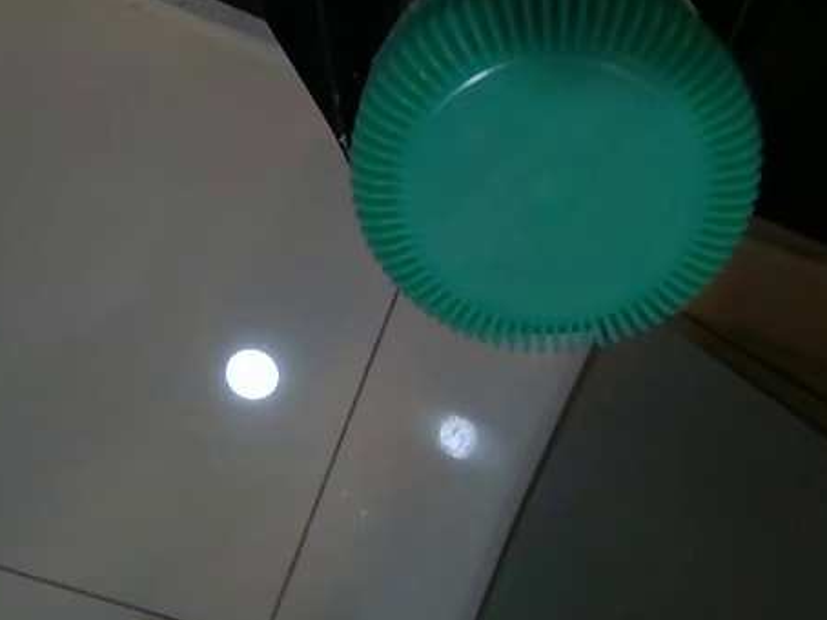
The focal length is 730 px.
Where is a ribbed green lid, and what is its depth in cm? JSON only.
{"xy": [556, 146], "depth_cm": 6.2}
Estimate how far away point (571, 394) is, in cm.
67.8
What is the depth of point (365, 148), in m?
0.065
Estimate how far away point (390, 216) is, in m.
0.066
